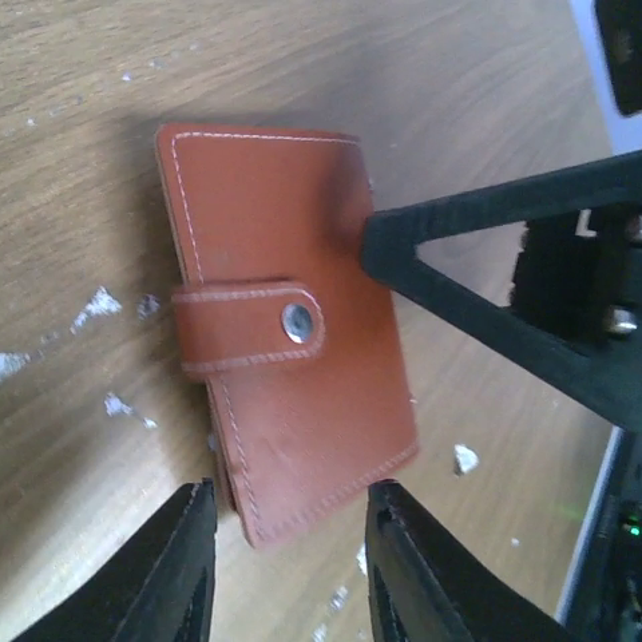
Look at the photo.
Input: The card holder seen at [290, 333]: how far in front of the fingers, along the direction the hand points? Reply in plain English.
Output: 4.7 cm forward.
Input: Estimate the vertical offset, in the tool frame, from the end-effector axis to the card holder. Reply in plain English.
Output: 1.3 cm up relative to the gripper axis.
